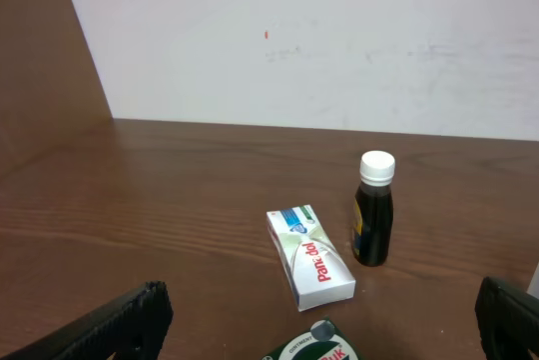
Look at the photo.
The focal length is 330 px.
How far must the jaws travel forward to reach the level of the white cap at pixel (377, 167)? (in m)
It's 0.18 m.
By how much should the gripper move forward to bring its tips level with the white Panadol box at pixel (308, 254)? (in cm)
About 16 cm, forward only.
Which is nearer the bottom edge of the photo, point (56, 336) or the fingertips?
Point (56, 336) is closer to the bottom edge than the fingertips.
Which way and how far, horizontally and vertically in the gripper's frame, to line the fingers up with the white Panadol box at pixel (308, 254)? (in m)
Move the gripper 0.01 m to the left and 0.12 m down.
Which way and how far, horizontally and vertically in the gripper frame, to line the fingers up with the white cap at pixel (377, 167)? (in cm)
The sideways and vertical offset from the gripper's axis to the white cap at pixel (377, 167) is 5 cm to the right and 4 cm down.
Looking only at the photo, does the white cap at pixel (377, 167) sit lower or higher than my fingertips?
In the photo, the white cap at pixel (377, 167) appears higher than the fingertips.
